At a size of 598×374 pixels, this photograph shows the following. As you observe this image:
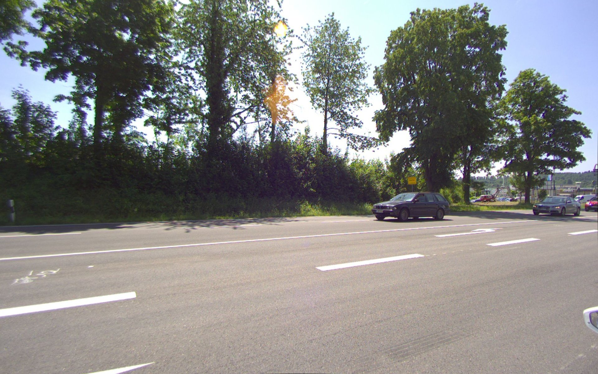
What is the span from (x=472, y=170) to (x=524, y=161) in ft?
20.5

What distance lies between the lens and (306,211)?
19119 mm

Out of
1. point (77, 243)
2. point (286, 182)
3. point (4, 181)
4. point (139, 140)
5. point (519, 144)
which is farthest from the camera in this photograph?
point (519, 144)

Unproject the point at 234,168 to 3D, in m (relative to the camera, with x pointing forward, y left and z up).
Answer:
(21.19, 4.61, 1.40)

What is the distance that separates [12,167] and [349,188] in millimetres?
22537

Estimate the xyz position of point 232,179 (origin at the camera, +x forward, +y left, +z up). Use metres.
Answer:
(20.90, 4.71, 0.60)

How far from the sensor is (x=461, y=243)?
336 inches

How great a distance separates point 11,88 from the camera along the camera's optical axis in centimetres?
1569

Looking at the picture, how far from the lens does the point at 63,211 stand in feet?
48.0

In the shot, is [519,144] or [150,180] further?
[519,144]

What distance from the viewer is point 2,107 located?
15.7 m

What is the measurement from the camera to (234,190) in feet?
68.3

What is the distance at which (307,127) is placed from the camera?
92.3 ft

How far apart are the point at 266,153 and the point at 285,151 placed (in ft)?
7.38

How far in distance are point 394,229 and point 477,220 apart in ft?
23.1

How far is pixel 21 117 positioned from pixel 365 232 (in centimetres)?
1804

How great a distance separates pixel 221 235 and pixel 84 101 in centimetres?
1502

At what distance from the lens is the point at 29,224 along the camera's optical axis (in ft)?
35.3

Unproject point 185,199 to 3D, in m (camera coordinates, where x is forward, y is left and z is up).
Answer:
(18.44, 6.94, -0.61)

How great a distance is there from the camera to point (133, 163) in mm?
17549

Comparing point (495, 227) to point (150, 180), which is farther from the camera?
point (150, 180)

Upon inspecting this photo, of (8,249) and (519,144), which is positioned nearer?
(8,249)

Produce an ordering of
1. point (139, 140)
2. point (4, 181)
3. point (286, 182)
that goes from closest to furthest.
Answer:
point (4, 181)
point (139, 140)
point (286, 182)
